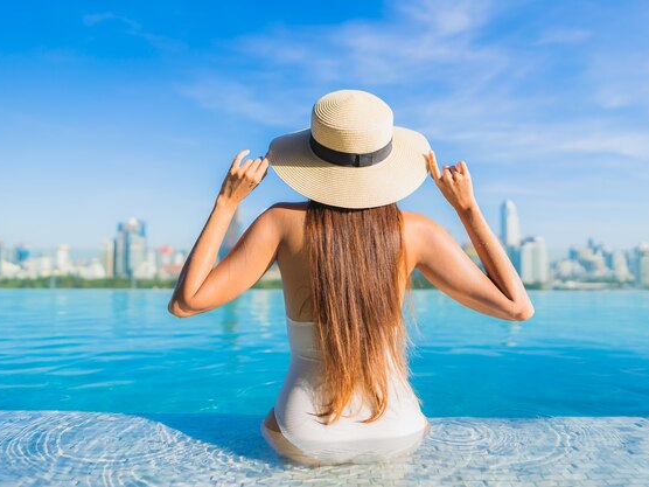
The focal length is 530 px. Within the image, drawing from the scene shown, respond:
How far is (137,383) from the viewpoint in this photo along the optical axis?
4.39 meters

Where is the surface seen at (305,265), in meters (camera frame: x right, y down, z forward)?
(-0.05, 0.06, 1.44)

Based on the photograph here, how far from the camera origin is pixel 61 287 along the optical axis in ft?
94.3

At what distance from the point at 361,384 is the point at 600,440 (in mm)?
928

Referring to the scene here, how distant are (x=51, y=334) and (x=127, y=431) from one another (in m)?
5.97

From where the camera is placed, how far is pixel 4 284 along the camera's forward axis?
97.3 ft

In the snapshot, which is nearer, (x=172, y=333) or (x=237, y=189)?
(x=237, y=189)

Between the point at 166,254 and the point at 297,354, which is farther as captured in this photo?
the point at 166,254

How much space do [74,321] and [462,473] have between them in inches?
338

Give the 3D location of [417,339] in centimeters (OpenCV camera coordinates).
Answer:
(122, 126, 696)

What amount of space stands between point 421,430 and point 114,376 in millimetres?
3711

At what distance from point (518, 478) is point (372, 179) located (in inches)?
37.1

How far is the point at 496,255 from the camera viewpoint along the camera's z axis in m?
1.50

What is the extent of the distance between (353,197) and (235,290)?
402 mm

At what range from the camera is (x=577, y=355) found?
5.73 m

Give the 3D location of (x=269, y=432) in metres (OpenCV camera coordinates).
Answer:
(-0.18, 0.60, 1.69)

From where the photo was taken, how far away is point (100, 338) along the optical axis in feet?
22.6

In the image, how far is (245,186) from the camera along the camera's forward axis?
1437 millimetres

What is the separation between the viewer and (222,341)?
6.63 meters

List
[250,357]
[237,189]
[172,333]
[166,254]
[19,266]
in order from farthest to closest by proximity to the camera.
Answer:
[166,254], [19,266], [172,333], [250,357], [237,189]

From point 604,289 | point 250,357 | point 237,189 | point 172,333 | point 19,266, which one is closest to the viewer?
point 237,189

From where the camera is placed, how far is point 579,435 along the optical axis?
1851 millimetres

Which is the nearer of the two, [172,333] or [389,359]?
[389,359]
